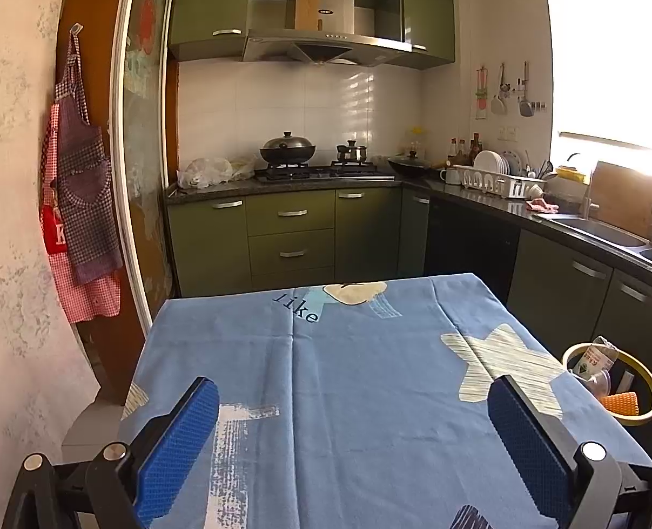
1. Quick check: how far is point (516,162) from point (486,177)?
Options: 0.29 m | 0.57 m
0.29 m
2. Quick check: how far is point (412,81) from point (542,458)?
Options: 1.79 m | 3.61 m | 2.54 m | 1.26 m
2.54 m
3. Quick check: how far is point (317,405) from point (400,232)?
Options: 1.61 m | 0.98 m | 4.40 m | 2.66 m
1.61 m
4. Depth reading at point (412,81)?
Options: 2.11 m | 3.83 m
2.11 m
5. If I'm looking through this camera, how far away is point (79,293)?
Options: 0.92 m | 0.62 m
0.92 m
